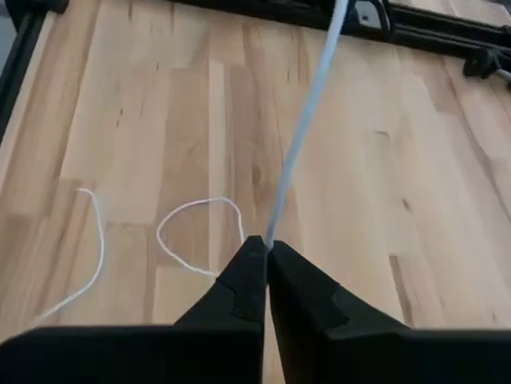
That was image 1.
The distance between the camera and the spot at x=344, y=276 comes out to 0.319 metres.
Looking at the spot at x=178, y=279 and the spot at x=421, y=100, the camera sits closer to the spot at x=178, y=279.
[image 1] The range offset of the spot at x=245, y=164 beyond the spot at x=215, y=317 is 0.287 metres.
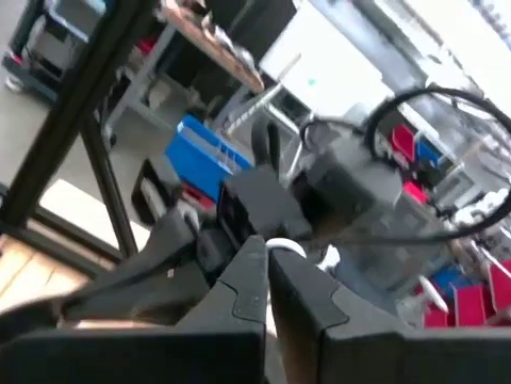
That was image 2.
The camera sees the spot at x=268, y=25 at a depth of 3.579 metres.
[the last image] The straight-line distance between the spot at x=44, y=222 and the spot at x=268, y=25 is 3.565 metres.
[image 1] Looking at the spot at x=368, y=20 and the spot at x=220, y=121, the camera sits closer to the spot at x=220, y=121.
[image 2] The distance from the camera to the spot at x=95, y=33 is 0.369 metres.
